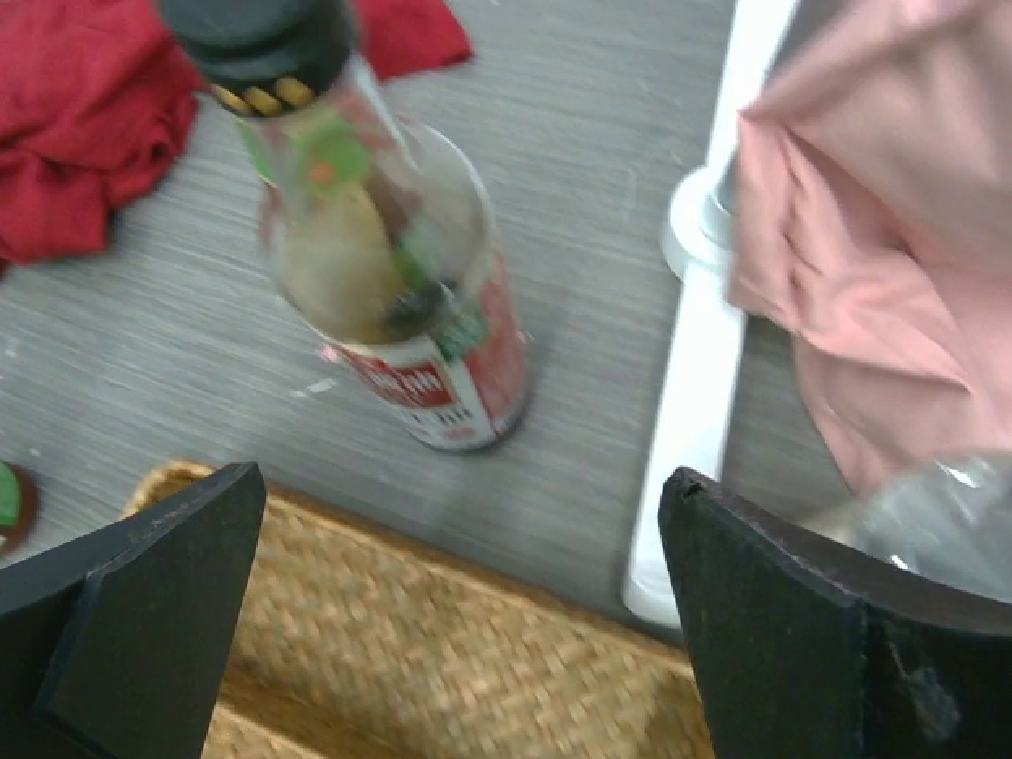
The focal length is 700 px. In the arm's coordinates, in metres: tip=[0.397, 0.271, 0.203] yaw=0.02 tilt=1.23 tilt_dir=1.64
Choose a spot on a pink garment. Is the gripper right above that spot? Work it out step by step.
Pink garment: at (951, 227)
Going straight down, the gripper lands at: (520, 574)
Gap right in the image ≈ 0.146 m
Gap up in the image ≈ 0.088 m
Image right, in the arm's axes = (cos(yaw), sin(yaw)) = (cos(0.02), sin(0.02)) = (1.000, 0.020)
Image up, in the arm's axes = (-sin(yaw), cos(yaw)) = (-0.020, 1.000)
Move = gap right × image right + gap up × image up = 0.146 × (1.000, 0.020) + 0.088 × (-0.020, 1.000) = (0.144, 0.091) m
New position = tip + move = (0.397, 0.271) + (0.144, 0.091) = (0.541, 0.362) m
Length of the move = √(0.144² + 0.091²) = 0.170 m
Lined up (within 0.02 m)? 0.170 ≥ 0.02, so no
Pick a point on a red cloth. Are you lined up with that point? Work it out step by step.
Red cloth: at (44, 137)
Going straight down, the gripper lands at: (520, 574)
Gap right in the image ≈ -0.247 m
Gap up in the image ≈ 0.232 m
Image right, in the arm's axes = (cos(yaw), sin(yaw)) = (cos(0.02), sin(0.02)) = (1.000, 0.020)
Image up, in the arm's axes = (-sin(yaw), cos(yaw)) = (-0.020, 1.000)
Move = gap right × image right + gap up × image up = -0.247 × (1.000, 0.020) + 0.232 × (-0.020, 1.000) = (-0.252, 0.227) m
New position = tip + move = (0.397, 0.271) + (-0.252, 0.227) = (0.145, 0.498) m
Length of the move = √((-0.252)² + 0.227²) = 0.339 m
Lined up (within 0.02 m)? 0.339 ≥ 0.02, so no
